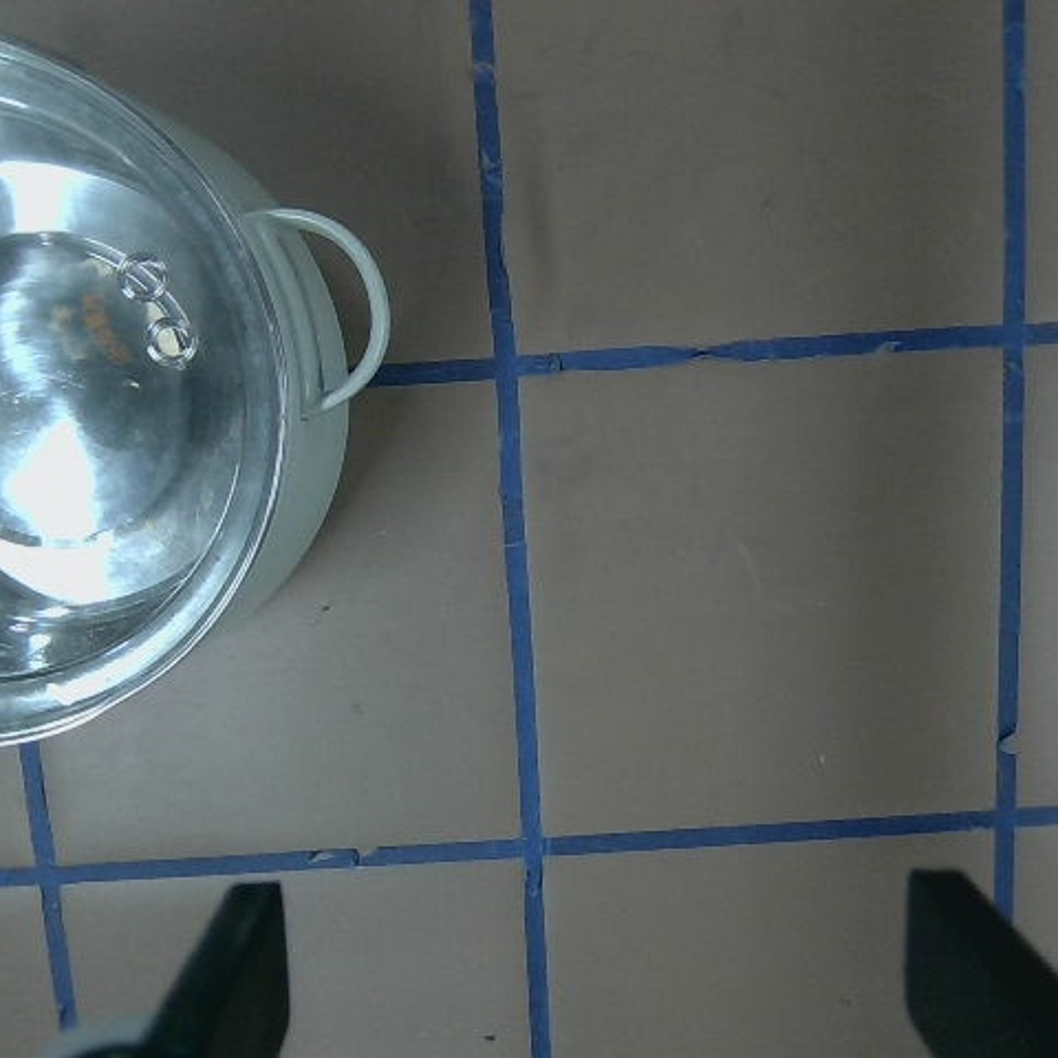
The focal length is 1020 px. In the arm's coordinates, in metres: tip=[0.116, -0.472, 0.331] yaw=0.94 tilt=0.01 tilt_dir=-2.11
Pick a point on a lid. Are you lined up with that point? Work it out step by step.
Lid: pixel (47, 362)
Where the gripper would land: (547, 585)
Gap right in the picture ≈ -0.208 m
Gap up in the picture ≈ 0.105 m
Picture right, in the arm's axes = (cos(yaw), sin(yaw)) = (cos(0.94), sin(0.94)) = (0.590, 0.808)
Picture up, in the arm's axes = (-sin(yaw), cos(yaw)) = (-0.808, 0.590)
Move = gap right × picture right + gap up × picture up = -0.208 × (0.590, 0.808) + 0.105 × (-0.808, 0.590) = (-0.208, -0.106) m
New position = tip + move = (0.116, -0.472) + (-0.208, -0.106) = (-0.092, -0.578) m
Length of the move = √((-0.208)² + (-0.106)²) = 0.233 m
Lined up (within 0.02 m)? 0.233 ≥ 0.02, so no
